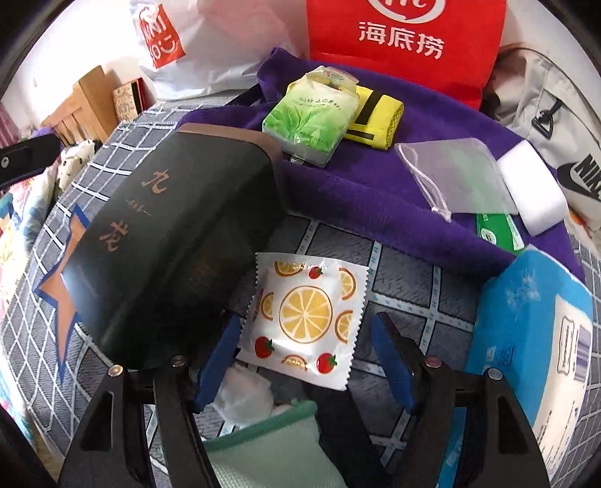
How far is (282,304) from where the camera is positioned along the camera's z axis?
11.7 centimetres

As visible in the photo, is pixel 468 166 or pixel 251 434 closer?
pixel 251 434

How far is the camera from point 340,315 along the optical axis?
11.4 cm

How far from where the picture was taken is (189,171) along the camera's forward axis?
0.090 metres

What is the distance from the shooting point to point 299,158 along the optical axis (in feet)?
0.522

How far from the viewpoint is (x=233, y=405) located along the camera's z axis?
8.6cm

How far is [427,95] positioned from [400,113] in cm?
7.9

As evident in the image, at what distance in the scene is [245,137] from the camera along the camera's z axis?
0.100 m

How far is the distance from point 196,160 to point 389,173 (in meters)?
0.133

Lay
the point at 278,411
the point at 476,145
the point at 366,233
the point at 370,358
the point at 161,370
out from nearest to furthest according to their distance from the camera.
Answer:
the point at 161,370 → the point at 278,411 → the point at 370,358 → the point at 366,233 → the point at 476,145

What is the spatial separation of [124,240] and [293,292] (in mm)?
87

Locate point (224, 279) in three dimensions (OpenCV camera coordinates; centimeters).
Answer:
(-4.1, 1.2, 11.2)

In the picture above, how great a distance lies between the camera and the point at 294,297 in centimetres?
11.8

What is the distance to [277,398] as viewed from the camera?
0.102 m

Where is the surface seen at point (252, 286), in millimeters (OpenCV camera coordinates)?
(-31, 18, 131)

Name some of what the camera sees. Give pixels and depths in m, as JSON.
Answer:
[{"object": "fruit-print sachet", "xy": [305, 312], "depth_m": 0.114}]

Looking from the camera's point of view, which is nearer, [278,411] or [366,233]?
[278,411]

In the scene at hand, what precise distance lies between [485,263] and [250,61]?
0.314m
